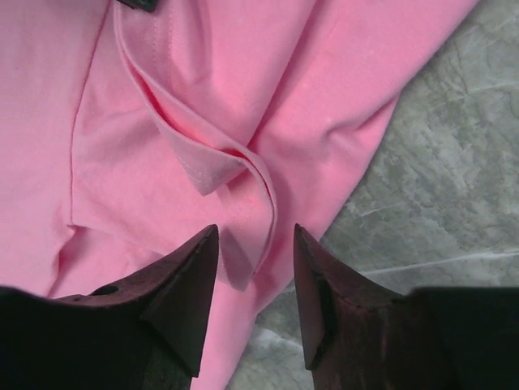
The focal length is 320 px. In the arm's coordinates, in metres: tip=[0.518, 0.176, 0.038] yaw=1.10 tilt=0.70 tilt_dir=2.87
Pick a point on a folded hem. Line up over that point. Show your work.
Folded hem: pixel (261, 180)
Spot straight below the gripper: (257, 229)
Offset right in the picture ≈ 0.004 m
Offset up in the picture ≈ 0.025 m
Picture right, in the arm's axes = (cos(yaw), sin(yaw)) = (cos(1.10), sin(1.10)) = (0.454, 0.891)
Picture up, in the arm's axes = (-sin(yaw), cos(yaw)) = (-0.891, 0.454)
Move = offset right * picture right + offset up * picture up = 0.004 * (0.454, 0.891) + 0.025 * (-0.891, 0.454) = (-0.020, 0.015) m
New position = tip + move = (0.518, 0.176) + (-0.020, 0.015) = (0.498, 0.191) m
Length of the move = sqrt((-0.020)^2 + 0.015^2) = 0.025 m
Lined up before moving (within 0.02 m)? 0.025 >= 0.02, so no
